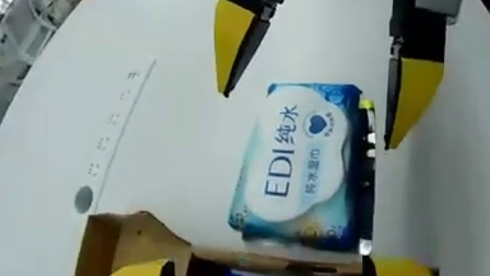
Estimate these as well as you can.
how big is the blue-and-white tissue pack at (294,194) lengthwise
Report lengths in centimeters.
12.6
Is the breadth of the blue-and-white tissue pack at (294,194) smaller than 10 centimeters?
Yes.
